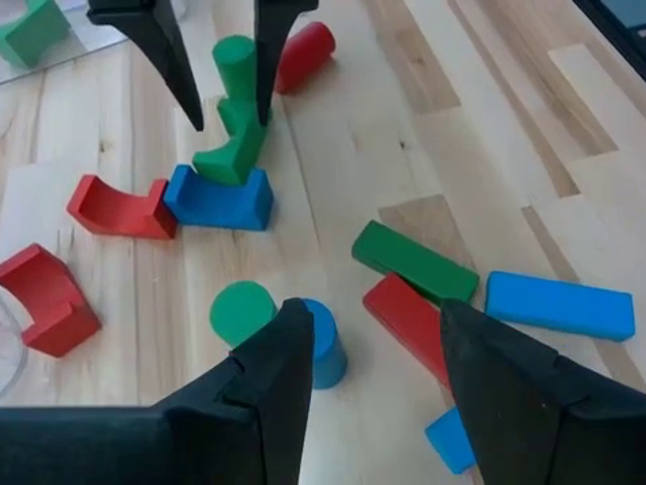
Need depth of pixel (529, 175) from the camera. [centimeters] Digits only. 29.3
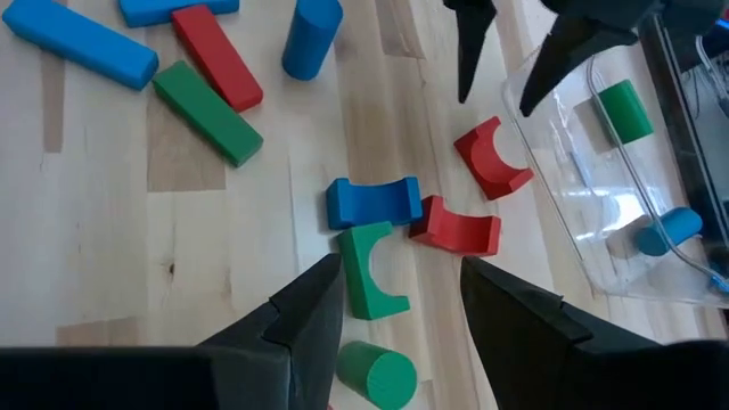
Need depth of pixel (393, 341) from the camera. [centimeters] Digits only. 26.0
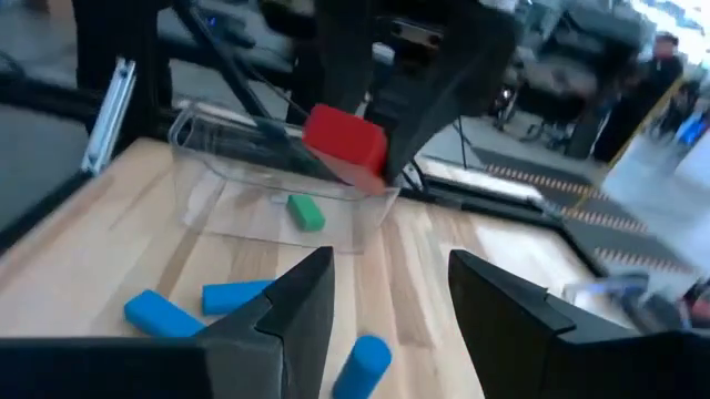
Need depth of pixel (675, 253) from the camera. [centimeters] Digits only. 302.2
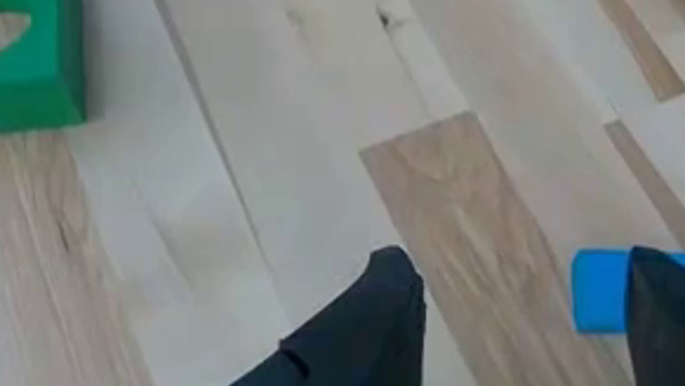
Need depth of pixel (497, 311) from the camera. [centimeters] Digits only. 24.6
